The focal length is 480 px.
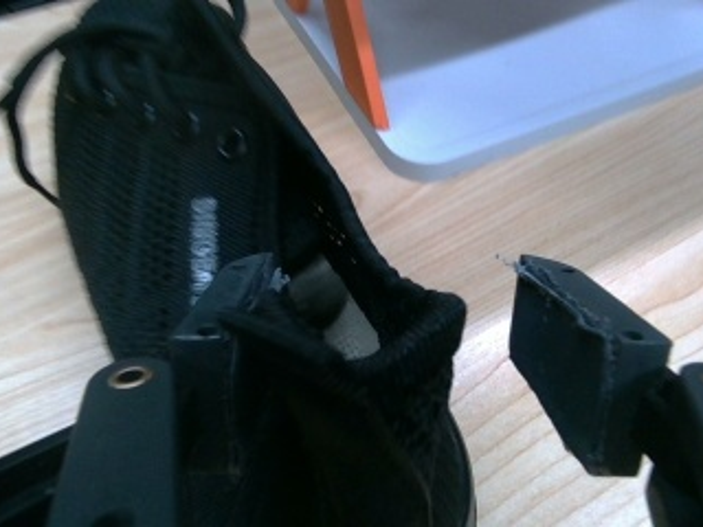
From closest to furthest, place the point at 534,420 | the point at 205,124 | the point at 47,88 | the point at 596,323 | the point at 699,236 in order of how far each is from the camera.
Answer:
the point at 596,323
the point at 205,124
the point at 534,420
the point at 699,236
the point at 47,88

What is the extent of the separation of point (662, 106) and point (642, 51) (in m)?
0.036

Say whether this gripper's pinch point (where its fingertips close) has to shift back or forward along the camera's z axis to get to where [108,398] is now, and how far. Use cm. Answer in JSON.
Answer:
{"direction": "back", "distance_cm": 5.3}

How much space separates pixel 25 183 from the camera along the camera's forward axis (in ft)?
0.746

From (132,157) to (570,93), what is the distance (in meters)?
0.215

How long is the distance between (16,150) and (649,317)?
0.295m

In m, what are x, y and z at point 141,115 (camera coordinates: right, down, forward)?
(-0.065, -0.046, 0.146)

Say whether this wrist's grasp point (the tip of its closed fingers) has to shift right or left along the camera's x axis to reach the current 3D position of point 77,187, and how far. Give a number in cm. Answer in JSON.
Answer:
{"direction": "left", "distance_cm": 9.6}

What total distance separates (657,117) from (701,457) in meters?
0.248

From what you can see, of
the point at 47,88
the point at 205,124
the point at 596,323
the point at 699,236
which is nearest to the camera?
the point at 596,323

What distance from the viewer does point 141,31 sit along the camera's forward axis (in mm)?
148

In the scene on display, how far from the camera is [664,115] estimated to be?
249 mm

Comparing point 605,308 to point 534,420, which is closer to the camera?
point 605,308

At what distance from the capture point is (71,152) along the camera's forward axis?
15.4 centimetres

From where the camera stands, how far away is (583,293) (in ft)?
0.273

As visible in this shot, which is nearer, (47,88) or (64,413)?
(64,413)

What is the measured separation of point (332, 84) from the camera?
26.2 cm

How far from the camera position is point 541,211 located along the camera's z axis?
21.7 centimetres

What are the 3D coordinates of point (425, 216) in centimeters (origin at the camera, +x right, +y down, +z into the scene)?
(3.3, -2.1, 21.6)

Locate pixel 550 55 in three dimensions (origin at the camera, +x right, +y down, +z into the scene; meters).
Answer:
(0.110, -0.115, 0.263)

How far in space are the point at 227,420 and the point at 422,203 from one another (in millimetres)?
166

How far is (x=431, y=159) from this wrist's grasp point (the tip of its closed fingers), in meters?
0.123

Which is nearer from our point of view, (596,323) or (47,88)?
(596,323)

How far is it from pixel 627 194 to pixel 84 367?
0.801ft

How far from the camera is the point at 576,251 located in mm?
205

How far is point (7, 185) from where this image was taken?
0.227 m

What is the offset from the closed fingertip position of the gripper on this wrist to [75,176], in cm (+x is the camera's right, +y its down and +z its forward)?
(-9.7, -3.5, 3.7)
